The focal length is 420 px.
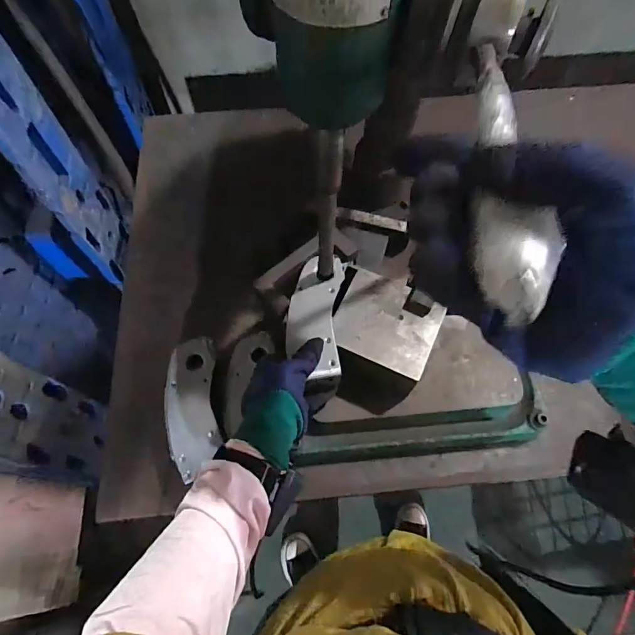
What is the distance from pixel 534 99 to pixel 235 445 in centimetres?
113.7

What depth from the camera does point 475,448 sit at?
583mm

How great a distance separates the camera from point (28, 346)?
2.769 ft

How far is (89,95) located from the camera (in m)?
1.04

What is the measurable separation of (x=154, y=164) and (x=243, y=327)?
393 millimetres

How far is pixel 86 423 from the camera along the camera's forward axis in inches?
32.06

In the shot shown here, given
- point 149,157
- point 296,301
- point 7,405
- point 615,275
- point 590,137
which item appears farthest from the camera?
point 590,137

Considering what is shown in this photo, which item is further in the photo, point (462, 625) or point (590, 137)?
point (590, 137)

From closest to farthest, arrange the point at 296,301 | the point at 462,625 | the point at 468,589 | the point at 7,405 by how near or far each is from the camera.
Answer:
1. the point at 462,625
2. the point at 468,589
3. the point at 296,301
4. the point at 7,405

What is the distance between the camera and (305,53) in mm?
273

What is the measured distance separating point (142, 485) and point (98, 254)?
1.705ft

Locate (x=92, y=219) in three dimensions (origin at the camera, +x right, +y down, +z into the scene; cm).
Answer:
(-45.9, -20.0, 85.2)

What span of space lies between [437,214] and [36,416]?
74.1 cm

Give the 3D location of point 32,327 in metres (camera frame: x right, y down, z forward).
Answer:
(-0.584, 0.021, 0.857)

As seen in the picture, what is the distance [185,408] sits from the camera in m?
0.55

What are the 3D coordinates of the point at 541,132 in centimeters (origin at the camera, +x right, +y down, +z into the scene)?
(58.3, -48.0, 108.5)

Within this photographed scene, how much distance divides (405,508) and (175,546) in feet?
3.25

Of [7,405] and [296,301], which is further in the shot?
[7,405]

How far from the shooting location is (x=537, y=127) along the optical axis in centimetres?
108.6

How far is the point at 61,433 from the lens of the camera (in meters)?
0.75

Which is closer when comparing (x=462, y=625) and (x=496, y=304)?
(x=496, y=304)

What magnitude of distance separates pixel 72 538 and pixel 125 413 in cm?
61.5

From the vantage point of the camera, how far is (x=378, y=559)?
1.269ft
